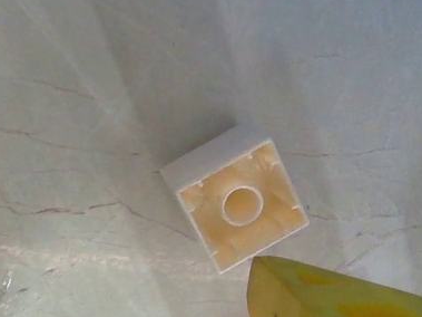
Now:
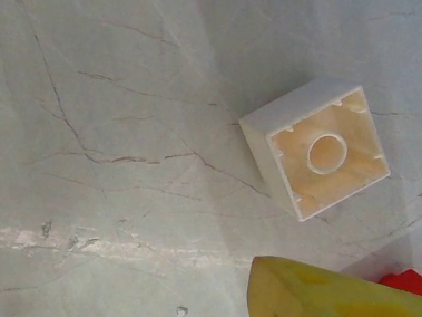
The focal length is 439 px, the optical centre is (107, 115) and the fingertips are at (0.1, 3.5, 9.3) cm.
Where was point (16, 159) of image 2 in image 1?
out of view
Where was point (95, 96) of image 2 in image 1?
[13, 151]
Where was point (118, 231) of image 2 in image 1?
[47, 281]
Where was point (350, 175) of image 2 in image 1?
[272, 223]
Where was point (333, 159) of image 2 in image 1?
[249, 210]
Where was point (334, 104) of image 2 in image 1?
[245, 157]
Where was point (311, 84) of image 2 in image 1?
[230, 132]
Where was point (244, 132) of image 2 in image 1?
[166, 181]
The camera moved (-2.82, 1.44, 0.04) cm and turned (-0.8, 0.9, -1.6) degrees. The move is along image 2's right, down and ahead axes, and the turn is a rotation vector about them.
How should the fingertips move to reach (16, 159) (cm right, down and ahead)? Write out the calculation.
In image 1: out of view, so can't triangulate
Depth ≈ 13.9 cm
Right of the camera = (x − centre x) × depth ÷ focal length = (16 − 107) × 13.9 ÷ 439 = -2.9 cm
Down from the camera = (y − centre y) × depth ÷ focal length = (159 − 115) × 13.9 ÷ 439 = 1.4 cm
From the fingertips = (right, down, depth) − fingertips = (-2.9, 1.4, 13.9) − (0.1, 3.5, 9.3) = (-3.0, -2.1, 4.6) cm
Between the fingers? no
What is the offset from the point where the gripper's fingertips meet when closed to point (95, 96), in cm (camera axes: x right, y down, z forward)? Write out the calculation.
In image 1: (13, 151)
Lens distortion: small
Corrected for the turn = (13, 151) rotated by (0.8, -0.9, 1.6) degrees = (5, 142)
Parallax in x = 5 − 95 = -90 px
Pixels from centre = 5 − 107 = -102 px
Depth = (focal length × move right − pixels from centre × move ahead) ÷ parallax = (439 × (-2.82) − (-102) × 0.04) ÷ (-90) = (-1237.98 − (-4.08)) ÷ (-90) = -1233.9 ÷ (-90) = 13.7 cm
Right of the camera = (x − centre x) × depth ÷ focal length = (95 − 107) × 13.7 ÷ 439 = -0.4 cm
Down from the camera = (y − centre y) × depth ÷ focal length = (96 − 115) × 13.7 ÷ 439 = -0.6 cm
From the fingertips = (right, down, depth) − fingertips = (-0.4, -0.6, 13.7) − (0.1, 3.5, 9.3) = (-0.5, -4.1, 4.4) cm
Between the fingers? no
